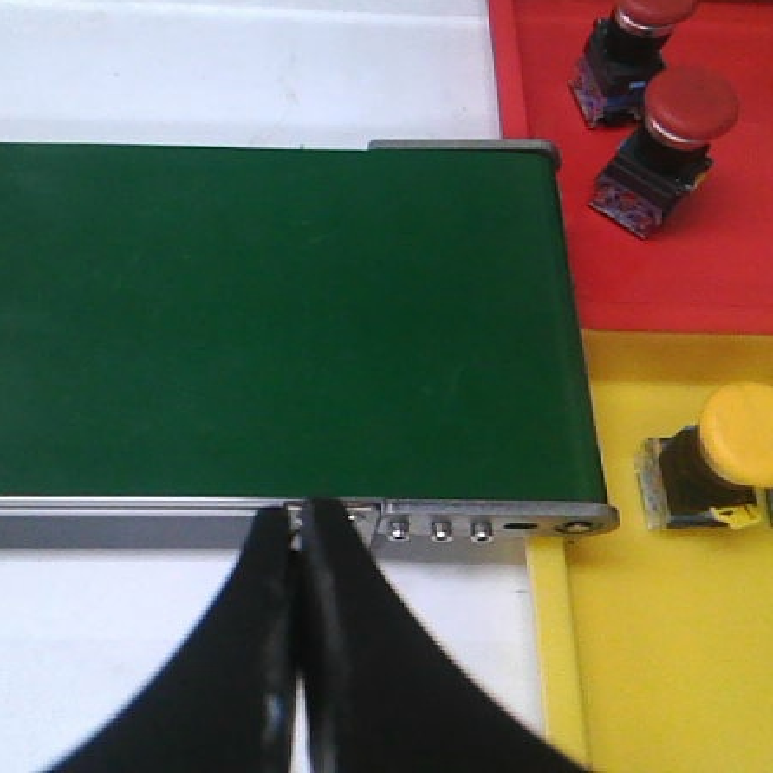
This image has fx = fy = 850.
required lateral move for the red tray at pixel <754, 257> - right
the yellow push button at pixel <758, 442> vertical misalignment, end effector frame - 2.5in down
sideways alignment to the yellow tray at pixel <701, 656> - 5.9in right
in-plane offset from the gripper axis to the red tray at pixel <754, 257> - 8.4in right, then 1.5in down
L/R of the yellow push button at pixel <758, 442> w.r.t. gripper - right
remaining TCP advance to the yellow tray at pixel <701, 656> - 6.6in
